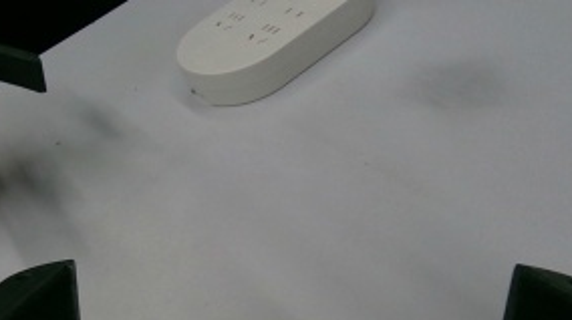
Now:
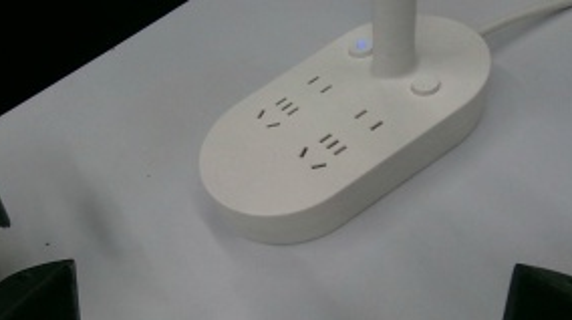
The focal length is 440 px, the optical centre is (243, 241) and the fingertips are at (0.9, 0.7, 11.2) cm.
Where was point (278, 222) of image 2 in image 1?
[235, 76]
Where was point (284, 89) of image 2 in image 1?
[235, 7]
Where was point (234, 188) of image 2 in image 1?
[202, 61]
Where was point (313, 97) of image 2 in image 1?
[255, 8]
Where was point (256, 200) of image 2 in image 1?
[219, 65]
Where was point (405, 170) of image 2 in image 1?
[323, 44]
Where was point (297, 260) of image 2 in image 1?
[252, 111]
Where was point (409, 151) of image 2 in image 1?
[323, 27]
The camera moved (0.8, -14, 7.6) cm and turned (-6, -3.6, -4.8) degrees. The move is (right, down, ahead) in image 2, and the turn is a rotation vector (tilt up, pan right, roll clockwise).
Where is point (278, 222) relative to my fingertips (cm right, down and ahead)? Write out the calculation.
Same point in image 1: (235, 76)
Lens distortion: small
Corrected for the turn = (235, 76) rotated by (6, 3.6, 4.8) degrees = (279, 22)
Disparity in y = 22 - 222 = -200 px
Pixels from centre = 22 - 241 = -219 px
Depth = (focal length · move down - pixels from centre · move ahead) / disparity = (440 · (-14) - (-219) · 7.6) / (-200) = (-6160 - (-1664.4)) / (-200) = -4495.6 / (-200) = 22.5 cm
Right of the camera = (x - centre x) · depth / focal length = (278 - 243) · 22.5 / 440 = 1.8 cm
Down from the camera = (y - centre y) · depth / focal length = (222 - 241) · 22.5 / 440 = -1.0 cm
Offset = (right, down, depth) - fingertips = (1.8, -1.0, 22.5) - (0.9, 0.7, 11.2) = (0.9, -1.7, 11.3) cm
Between the fingers? no
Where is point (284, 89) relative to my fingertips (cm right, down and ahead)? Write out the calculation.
Same point in image 1: (235, 7)
Lens distortion: small
Corrected for the turn = (235, 7) rotated by (6, 3.6, 4.8) degrees = (286, -55)
Disparity in y = -55 - 89 = -144 px
Pixels from centre = -55 - 241 = -296 px
Depth = (focal length · move down - pixels from centre · move ahead) / disparity = (440 · (-14) - (-296) · 7.6) / (-144) = (-6160 - (-2249.6)) / (-144) = -3910.4 / (-144) = 27.2 cm
Right of the camera = (x - centre x) · depth / focal length = (284 - 243) · 27.2 / 440 = 2.5 cm
Down from the camera = (y - centre y) · depth / focal length = (89 - 241) · 27.2 / 440 = -9.4 cm
Offset = (right, down, depth) - fingertips = (2.5, -9.4, 27.2) - (0.9, 0.7, 11.2) = (1.6, -10.1, 16.0) cm
Between the fingers? no
